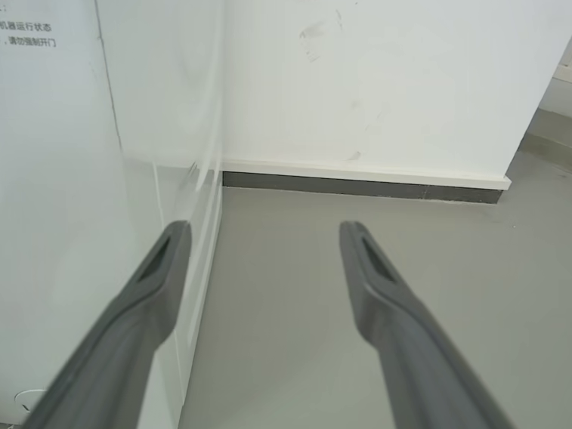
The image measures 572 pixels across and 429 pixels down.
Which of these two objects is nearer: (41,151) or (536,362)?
(41,151)

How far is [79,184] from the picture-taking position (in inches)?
8.32

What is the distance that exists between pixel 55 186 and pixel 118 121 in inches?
2.35

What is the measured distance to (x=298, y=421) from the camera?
19.78 inches

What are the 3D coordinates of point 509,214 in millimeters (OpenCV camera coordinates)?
(552, -1, 958)

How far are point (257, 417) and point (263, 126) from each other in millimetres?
593

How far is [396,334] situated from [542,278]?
866mm

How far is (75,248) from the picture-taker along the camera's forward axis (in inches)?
9.55

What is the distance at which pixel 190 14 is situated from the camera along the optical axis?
14.14 inches

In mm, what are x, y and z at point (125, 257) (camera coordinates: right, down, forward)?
(-111, 30, 249)

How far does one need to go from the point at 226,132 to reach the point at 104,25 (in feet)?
2.302

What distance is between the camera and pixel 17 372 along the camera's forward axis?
1.137 feet

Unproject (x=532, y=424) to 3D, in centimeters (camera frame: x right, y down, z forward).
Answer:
(34.1, 29.2, 53.0)

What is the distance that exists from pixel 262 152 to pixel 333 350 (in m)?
0.488

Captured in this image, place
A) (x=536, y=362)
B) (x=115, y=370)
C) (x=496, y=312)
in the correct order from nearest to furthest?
1. (x=115, y=370)
2. (x=536, y=362)
3. (x=496, y=312)

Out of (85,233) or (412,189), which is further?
(412,189)

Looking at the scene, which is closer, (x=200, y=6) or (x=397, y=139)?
(x=200, y=6)

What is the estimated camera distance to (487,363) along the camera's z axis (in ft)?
1.989

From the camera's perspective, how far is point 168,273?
9.0 centimetres

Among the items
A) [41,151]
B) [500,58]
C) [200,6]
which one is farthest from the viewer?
[500,58]

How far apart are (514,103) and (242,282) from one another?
2.268 feet

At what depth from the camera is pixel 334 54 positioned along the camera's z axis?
762 mm

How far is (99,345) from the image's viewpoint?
0.070 metres
